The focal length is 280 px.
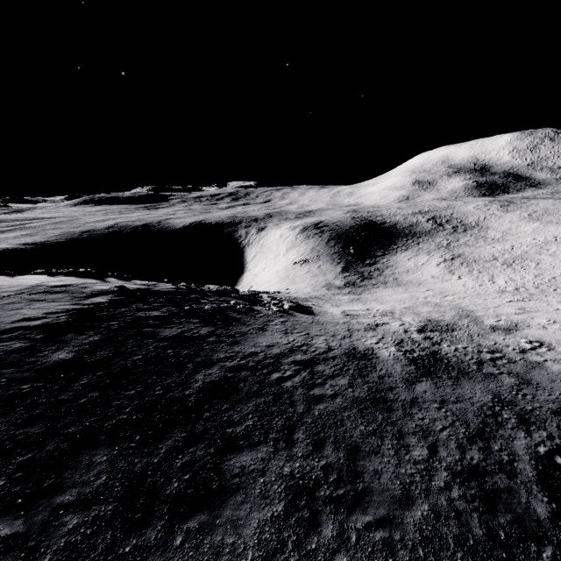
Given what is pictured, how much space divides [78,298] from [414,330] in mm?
23181

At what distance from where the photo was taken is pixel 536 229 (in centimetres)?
6331

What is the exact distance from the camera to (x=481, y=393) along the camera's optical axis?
528 inches

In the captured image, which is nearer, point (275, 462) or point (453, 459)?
point (275, 462)

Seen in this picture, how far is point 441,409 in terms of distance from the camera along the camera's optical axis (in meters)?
12.0

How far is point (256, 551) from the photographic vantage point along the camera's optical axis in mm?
6402

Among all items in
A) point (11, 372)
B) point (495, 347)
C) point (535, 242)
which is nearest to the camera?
point (11, 372)

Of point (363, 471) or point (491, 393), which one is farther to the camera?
point (491, 393)

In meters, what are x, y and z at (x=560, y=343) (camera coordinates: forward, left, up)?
(18.91, -18.88, -4.22)

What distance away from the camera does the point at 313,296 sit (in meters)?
38.3

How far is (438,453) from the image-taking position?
980 centimetres

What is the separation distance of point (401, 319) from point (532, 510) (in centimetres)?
1665

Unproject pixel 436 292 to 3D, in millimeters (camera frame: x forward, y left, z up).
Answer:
(43312, -24025, -1827)

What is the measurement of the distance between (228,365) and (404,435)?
7.71m

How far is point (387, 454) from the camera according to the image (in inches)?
373

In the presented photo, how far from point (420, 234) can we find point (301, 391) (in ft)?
244

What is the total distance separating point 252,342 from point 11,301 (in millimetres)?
13723

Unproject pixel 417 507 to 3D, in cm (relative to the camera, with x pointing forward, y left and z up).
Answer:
(790, -386, -638)

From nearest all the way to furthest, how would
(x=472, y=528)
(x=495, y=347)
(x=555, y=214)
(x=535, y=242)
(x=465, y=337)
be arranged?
(x=472, y=528)
(x=495, y=347)
(x=465, y=337)
(x=535, y=242)
(x=555, y=214)

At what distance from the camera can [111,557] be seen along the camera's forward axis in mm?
5941

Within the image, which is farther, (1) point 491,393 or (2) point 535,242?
(2) point 535,242

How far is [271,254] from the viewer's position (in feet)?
260

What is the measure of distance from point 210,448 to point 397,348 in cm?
1294
